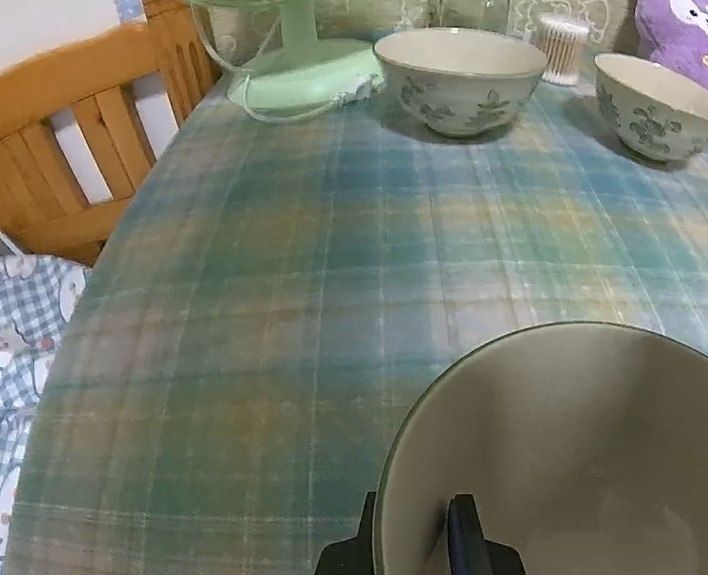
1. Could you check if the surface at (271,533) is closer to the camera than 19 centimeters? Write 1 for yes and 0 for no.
1
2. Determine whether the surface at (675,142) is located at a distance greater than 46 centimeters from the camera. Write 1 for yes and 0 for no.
0
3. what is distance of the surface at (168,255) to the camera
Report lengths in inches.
10 inches
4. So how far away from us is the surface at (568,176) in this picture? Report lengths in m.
0.29 meters
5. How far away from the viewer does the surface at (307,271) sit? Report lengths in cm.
24 centimeters
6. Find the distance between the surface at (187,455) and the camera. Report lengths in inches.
7 inches
